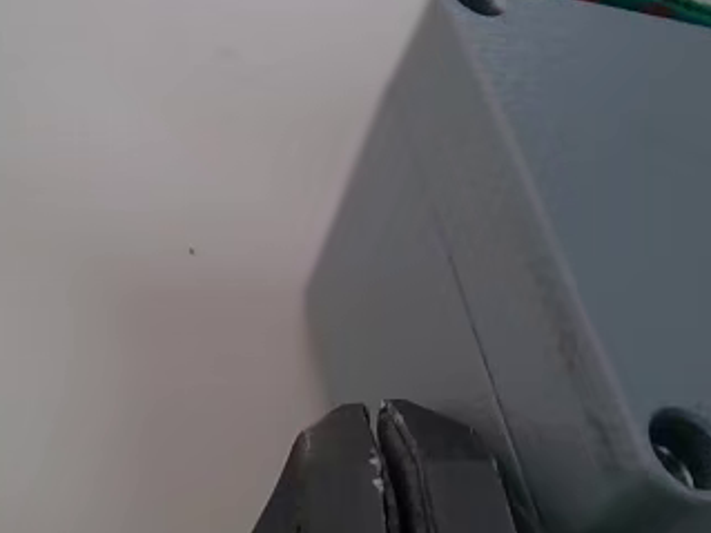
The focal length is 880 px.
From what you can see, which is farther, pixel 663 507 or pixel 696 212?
pixel 696 212

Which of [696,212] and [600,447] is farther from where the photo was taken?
[696,212]

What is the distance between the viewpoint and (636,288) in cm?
8.1

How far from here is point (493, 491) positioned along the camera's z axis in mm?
75

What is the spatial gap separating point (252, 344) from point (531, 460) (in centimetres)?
6.6

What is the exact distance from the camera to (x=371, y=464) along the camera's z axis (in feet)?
0.258

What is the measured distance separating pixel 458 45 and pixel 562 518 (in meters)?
0.054

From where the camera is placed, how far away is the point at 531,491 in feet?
0.257

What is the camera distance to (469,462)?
78 mm

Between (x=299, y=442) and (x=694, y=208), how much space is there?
0.047 m

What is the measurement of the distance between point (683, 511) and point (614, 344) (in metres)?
0.015

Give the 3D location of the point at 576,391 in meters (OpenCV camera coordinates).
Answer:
(0.019, 0.011, 0.075)

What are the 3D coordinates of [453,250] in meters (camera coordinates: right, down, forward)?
(0.010, -0.001, 0.097)

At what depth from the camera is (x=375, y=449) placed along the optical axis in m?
0.082

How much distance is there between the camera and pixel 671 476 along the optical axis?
6.9 centimetres

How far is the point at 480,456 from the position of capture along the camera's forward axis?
0.080 meters

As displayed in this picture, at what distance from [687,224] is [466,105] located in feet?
0.086

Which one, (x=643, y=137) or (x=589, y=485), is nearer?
(x=589, y=485)

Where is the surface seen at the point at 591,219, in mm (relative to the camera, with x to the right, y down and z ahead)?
(22, -4, 86)

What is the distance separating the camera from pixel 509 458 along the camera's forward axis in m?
0.082
